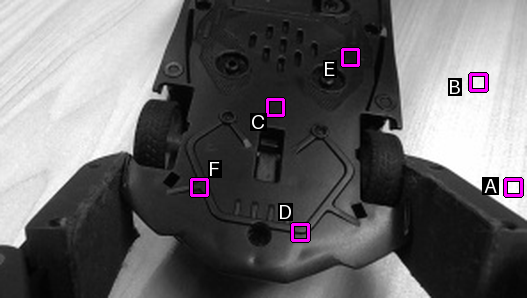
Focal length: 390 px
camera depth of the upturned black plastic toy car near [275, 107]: 9.1 cm
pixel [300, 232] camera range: 7.7 cm
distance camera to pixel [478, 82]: 15.7 cm
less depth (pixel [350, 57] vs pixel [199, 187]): Pixel [199, 187]
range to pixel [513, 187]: 13.3 cm
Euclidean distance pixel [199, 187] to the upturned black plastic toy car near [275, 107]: 2.7 cm
